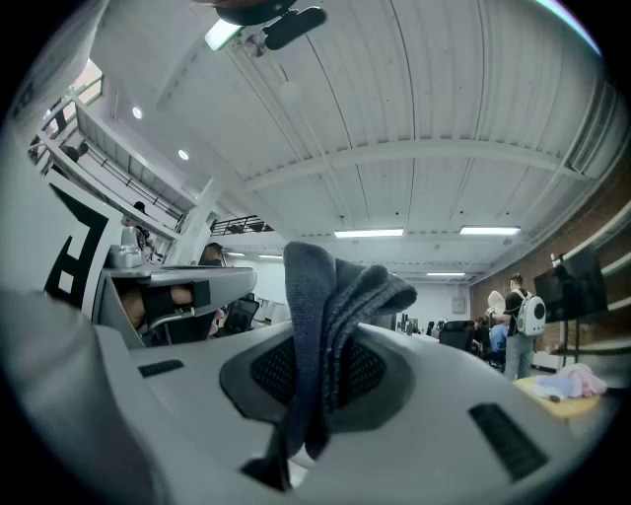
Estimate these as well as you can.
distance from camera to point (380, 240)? 10.1 ft
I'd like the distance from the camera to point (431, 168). 4.8 ft
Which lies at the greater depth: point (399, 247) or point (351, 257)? Point (351, 257)
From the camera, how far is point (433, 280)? 15.7 ft
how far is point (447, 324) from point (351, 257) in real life 10.9 ft
